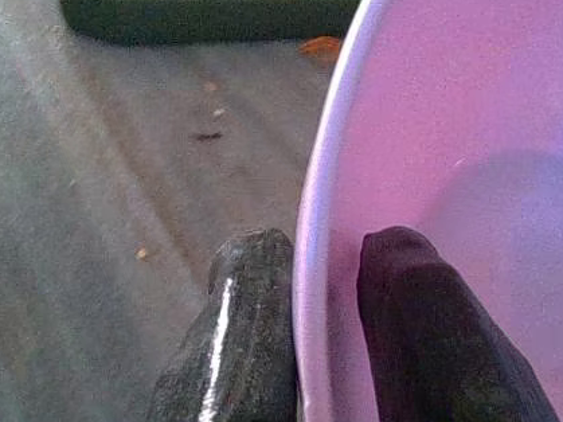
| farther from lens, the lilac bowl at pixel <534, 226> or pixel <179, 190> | Pixel <179, 190>. |
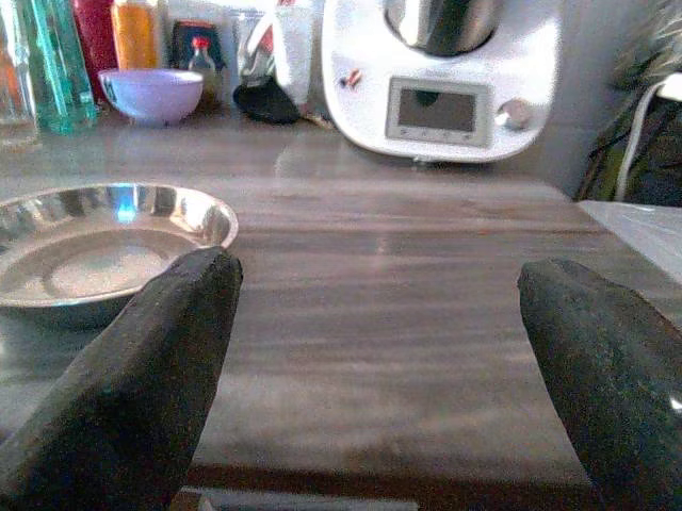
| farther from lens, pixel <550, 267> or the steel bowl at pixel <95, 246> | The steel bowl at pixel <95, 246>. |
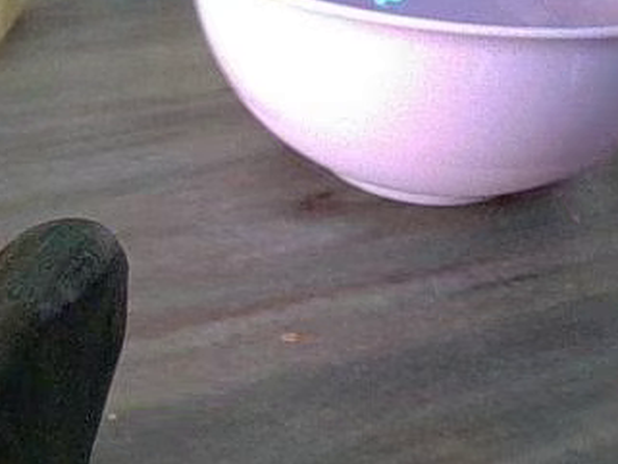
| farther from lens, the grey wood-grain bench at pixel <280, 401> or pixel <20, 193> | Pixel <20, 193>. |
